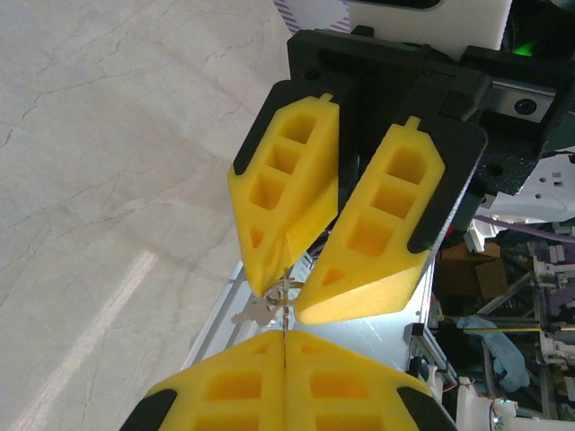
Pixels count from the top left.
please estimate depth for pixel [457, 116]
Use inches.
4.0 in

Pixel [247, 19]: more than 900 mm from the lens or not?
no

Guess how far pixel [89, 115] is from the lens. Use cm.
30.7 cm

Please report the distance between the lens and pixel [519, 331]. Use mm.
2413 mm

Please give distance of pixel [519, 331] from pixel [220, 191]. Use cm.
276.0 cm

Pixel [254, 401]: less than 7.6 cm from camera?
yes

